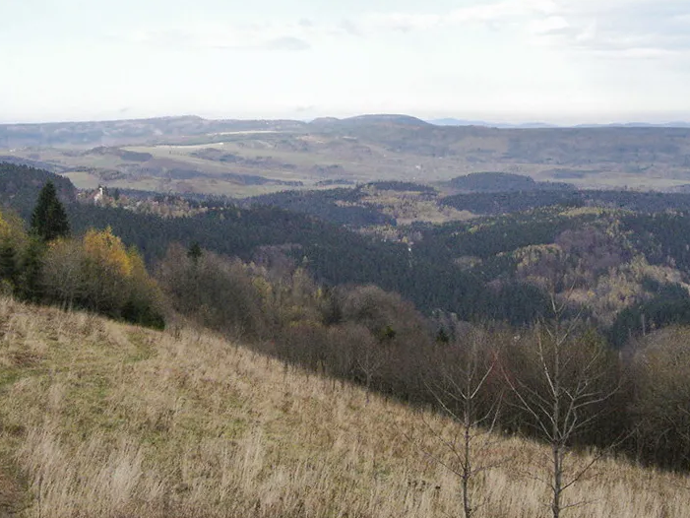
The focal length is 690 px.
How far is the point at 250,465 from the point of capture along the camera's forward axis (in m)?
9.29

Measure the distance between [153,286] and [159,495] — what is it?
155 ft

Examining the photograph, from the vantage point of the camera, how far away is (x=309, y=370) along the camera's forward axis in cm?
3019

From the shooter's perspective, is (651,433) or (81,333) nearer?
(81,333)

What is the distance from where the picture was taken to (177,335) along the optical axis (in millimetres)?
26992

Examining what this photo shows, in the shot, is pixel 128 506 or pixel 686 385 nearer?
pixel 128 506

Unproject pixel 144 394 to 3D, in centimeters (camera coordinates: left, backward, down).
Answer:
(392, -1334, 263)

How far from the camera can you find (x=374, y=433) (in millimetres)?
15351

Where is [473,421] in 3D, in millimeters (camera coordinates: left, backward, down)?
(-1381, -7778, 1769)

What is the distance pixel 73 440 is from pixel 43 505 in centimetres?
339

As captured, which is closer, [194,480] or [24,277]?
[194,480]

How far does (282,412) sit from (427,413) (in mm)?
10968

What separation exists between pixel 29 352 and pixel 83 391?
3077mm

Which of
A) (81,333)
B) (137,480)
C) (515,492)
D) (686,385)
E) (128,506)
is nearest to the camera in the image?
(128,506)

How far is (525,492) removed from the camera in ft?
33.5

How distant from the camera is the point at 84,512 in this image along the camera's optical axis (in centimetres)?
583

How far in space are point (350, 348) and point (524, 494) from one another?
39.5 m

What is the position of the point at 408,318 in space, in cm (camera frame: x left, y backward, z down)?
(-689, -7802, 657)

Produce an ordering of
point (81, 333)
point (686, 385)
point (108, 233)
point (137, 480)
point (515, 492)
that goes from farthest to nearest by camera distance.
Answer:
point (108, 233)
point (686, 385)
point (81, 333)
point (515, 492)
point (137, 480)

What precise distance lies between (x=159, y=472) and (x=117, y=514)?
2.82 m

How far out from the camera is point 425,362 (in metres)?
42.0

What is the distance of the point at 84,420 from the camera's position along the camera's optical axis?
1073 cm

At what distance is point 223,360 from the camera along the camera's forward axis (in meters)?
21.9
